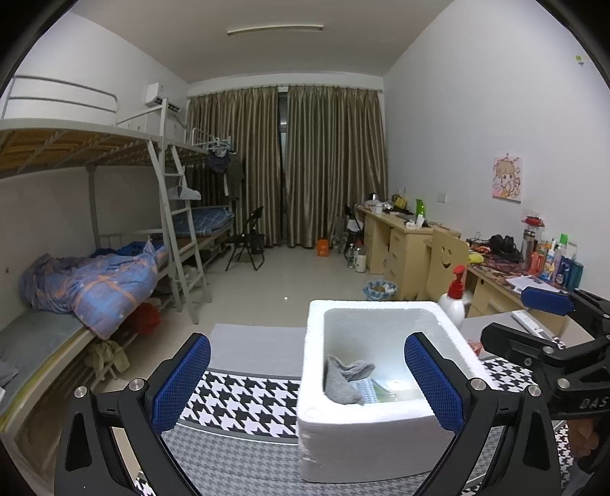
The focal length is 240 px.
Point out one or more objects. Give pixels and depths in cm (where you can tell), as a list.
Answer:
- white foam box (377,419): 13.2 cm
- grey sock (343,376)

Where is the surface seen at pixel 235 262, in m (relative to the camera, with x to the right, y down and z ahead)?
(-0.993, -0.048, 3.153)

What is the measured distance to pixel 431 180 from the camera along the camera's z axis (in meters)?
2.167

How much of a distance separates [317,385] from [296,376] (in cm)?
23.0

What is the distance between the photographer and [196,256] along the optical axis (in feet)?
6.359

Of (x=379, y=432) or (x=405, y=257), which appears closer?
(x=379, y=432)

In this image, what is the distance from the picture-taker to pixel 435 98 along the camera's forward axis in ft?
5.642

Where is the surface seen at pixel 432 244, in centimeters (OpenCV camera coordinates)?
(75.1, -12.9, 126.9)

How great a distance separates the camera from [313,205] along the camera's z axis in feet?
11.957

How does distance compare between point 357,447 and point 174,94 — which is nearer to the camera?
point 357,447

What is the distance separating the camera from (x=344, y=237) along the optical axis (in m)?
3.375

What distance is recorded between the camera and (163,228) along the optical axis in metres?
1.617

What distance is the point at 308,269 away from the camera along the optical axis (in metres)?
2.949

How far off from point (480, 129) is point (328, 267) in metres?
2.356

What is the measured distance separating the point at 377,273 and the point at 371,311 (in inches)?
101.02

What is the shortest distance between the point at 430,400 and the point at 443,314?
0.218 metres

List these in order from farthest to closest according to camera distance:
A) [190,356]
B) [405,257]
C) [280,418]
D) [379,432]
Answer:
[405,257], [280,418], [379,432], [190,356]

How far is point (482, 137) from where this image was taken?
1.236 metres
